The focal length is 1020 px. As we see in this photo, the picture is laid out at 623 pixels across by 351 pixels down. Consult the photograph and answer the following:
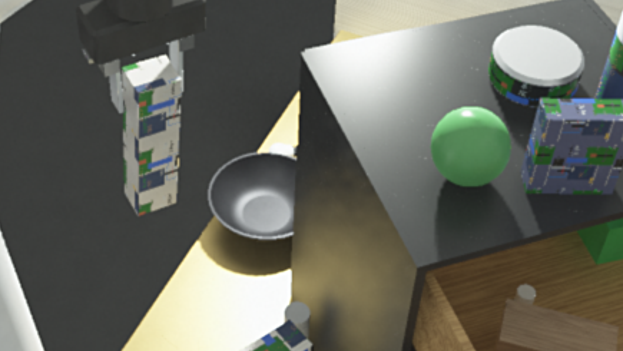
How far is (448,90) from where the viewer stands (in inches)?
37.38

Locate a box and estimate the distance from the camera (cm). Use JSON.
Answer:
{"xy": [151, 133], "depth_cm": 101.5}

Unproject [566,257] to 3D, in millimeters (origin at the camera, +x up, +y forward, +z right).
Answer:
(-78, 977, 245)

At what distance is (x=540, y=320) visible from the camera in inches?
34.31

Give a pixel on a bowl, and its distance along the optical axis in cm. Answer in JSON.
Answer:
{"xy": [255, 195], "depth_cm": 136.3}

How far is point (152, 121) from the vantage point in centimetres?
100.2

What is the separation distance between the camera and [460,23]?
1020 mm

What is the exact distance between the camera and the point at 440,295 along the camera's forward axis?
82.7 centimetres

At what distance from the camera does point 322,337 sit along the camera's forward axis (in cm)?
114.8

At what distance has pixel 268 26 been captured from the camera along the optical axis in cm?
259.7

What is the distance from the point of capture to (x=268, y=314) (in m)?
1.237

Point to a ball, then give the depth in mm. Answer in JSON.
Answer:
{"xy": [470, 146], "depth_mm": 819}
